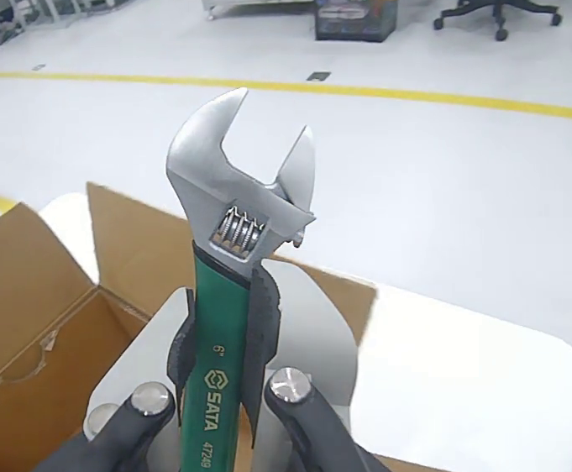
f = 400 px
Depth-wise, of the spot at column 510, row 416 and the spot at column 485, row 199, the nearer is the spot at column 510, row 416.
Depth-wise, of the spot at column 474, row 10 and the spot at column 87, row 25, the nearer is the spot at column 474, row 10.
Depth-wise, of the spot at column 123, row 324 and the spot at column 493, row 63, the nearer is the spot at column 123, row 324.
